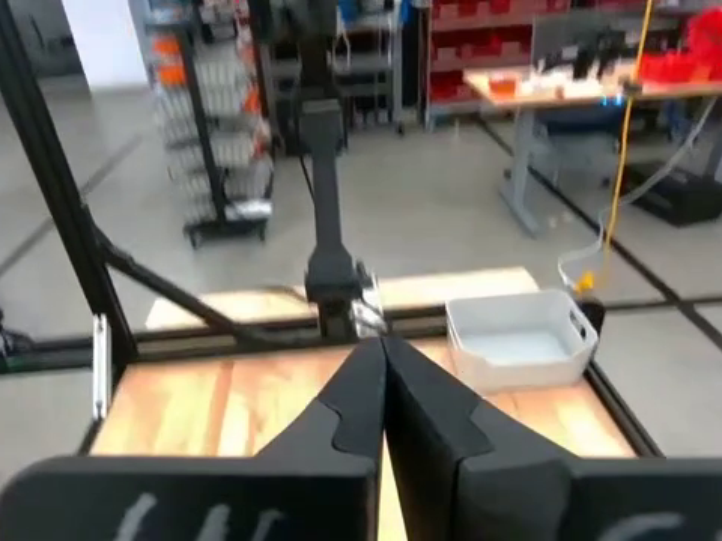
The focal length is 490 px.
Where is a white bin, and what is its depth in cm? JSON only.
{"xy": [521, 335], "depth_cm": 77.5}
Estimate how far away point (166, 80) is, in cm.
233.0
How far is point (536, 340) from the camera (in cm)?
76.7
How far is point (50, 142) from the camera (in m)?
0.62
